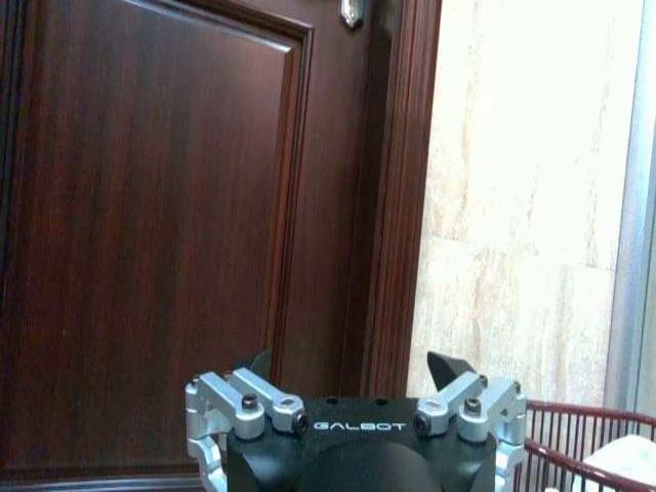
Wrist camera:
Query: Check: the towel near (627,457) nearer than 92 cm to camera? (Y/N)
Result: Y
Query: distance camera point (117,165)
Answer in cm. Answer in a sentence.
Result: The estimated depth of point (117,165) from the camera is 54.6 cm.
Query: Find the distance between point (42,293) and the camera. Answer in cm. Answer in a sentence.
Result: Looking through the camera, point (42,293) is about 52.2 cm away.
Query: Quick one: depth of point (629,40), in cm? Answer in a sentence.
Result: The range from the camera to point (629,40) is 73.0 cm.
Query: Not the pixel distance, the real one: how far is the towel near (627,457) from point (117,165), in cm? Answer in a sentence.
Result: Going straight from the towel near (627,457) to point (117,165) covers 90.3 cm.
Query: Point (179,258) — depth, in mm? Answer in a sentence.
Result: Seen from the camera, point (179,258) lies at a depth of 582 mm.
